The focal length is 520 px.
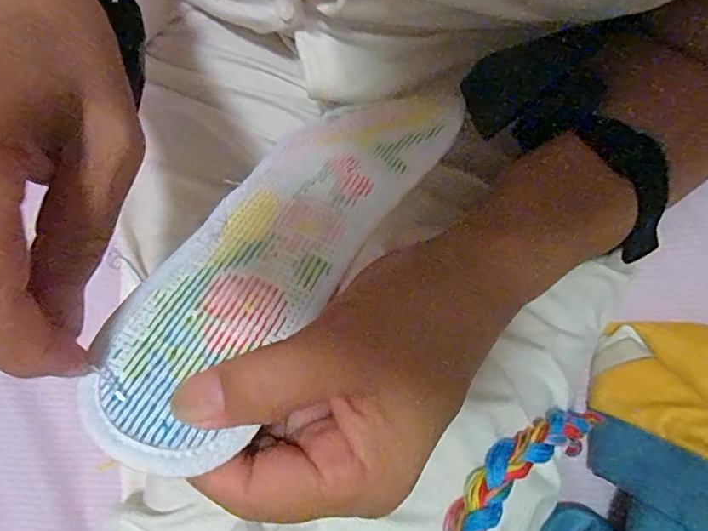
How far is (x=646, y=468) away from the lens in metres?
0.31

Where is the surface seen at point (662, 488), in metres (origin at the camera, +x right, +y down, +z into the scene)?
(0.169, 0.123, 0.298)

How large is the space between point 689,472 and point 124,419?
29.1 centimetres

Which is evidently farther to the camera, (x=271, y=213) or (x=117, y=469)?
(x=117, y=469)

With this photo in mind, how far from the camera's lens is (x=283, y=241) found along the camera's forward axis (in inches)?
7.40

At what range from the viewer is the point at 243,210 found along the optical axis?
0.20 metres

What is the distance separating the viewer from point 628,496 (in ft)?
1.03

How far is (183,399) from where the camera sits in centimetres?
15.0

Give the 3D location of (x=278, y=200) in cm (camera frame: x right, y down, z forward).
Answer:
(-3.0, -2.5, 19.9)

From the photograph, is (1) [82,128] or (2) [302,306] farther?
(2) [302,306]

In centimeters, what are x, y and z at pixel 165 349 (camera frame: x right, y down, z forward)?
(-6.0, 2.6, 16.1)

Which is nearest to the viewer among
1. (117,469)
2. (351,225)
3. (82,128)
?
(82,128)

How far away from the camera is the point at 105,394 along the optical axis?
0.495ft

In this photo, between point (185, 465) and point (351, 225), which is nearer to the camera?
point (185, 465)

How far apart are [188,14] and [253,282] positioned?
240 millimetres

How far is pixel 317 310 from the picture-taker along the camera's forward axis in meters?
0.18

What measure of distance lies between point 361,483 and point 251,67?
274 millimetres

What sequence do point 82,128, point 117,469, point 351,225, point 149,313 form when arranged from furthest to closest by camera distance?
point 117,469 > point 351,225 > point 149,313 > point 82,128

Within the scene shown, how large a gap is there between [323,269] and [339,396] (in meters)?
0.05

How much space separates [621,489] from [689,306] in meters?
0.34

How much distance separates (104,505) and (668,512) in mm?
346

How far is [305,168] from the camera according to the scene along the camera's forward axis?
0.705ft

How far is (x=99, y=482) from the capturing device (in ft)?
1.16
